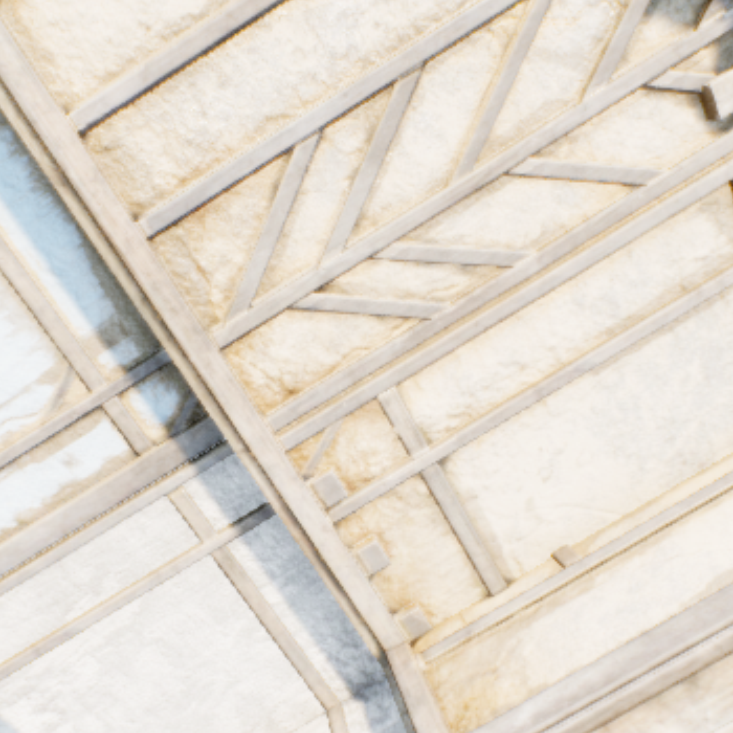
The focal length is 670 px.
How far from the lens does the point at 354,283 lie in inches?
116

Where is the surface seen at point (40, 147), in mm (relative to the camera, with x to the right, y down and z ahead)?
(-1288, -844, 2648)

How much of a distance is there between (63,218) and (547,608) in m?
2.93

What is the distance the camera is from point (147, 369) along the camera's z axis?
3358 mm

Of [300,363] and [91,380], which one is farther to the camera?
[91,380]

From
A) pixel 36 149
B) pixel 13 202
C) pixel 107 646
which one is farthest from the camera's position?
pixel 107 646

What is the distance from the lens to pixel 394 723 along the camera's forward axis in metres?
3.65

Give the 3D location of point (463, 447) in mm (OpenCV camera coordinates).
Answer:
(446, 399, 3193)

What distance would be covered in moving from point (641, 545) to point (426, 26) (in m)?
2.43

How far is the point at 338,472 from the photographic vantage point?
10.1ft

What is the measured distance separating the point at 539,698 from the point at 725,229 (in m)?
2.21

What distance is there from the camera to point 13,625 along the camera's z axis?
3479 mm

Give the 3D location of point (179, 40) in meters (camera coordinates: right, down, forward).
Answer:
(-0.72, -1.21, 2.64)

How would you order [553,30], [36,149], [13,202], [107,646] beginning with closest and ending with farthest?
[36,149]
[553,30]
[13,202]
[107,646]

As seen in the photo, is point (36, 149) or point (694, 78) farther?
point (694, 78)

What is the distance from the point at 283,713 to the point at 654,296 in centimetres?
314

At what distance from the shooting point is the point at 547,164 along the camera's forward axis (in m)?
2.99

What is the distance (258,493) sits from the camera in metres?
3.64

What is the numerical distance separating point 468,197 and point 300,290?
0.81 m

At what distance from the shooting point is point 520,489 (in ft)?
10.8

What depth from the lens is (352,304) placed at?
2926 millimetres

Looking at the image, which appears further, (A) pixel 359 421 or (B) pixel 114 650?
(B) pixel 114 650

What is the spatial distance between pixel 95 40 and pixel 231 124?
1.86 feet
